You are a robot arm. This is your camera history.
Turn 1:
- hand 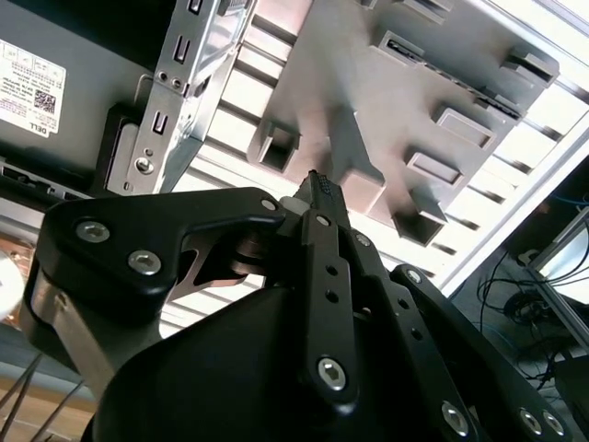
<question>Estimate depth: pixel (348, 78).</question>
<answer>32.4 cm.</answer>
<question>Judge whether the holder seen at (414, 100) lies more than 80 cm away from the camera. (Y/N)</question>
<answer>N.</answer>
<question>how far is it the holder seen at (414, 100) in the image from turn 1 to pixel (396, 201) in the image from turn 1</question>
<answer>10.6 cm.</answer>
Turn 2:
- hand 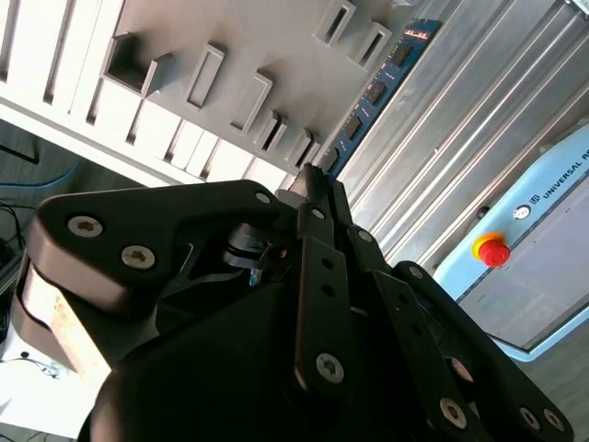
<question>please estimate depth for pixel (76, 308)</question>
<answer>7.1 cm.</answer>
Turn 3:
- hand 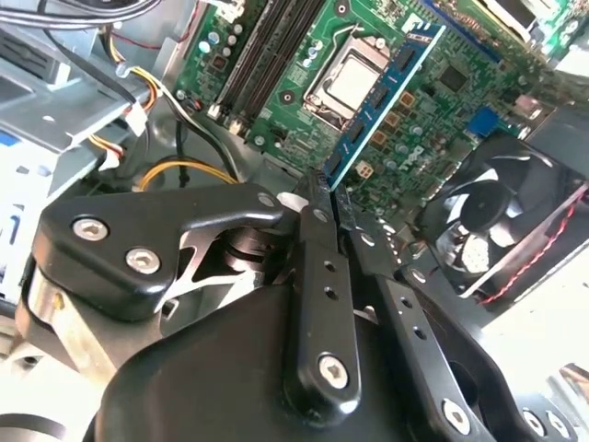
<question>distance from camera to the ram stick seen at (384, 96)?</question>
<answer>15.4 cm.</answer>
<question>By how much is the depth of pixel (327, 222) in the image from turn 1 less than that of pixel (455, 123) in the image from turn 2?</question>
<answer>23.6 cm.</answer>
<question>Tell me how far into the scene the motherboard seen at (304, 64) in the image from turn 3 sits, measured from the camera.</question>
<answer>27.8 cm.</answer>
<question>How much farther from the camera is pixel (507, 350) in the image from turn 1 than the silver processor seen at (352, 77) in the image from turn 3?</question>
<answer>144.6 cm.</answer>
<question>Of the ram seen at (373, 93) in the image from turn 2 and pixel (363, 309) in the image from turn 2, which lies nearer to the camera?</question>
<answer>Pixel (363, 309) in the image from turn 2.</answer>
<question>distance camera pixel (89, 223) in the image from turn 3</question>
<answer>7.6 cm.</answer>
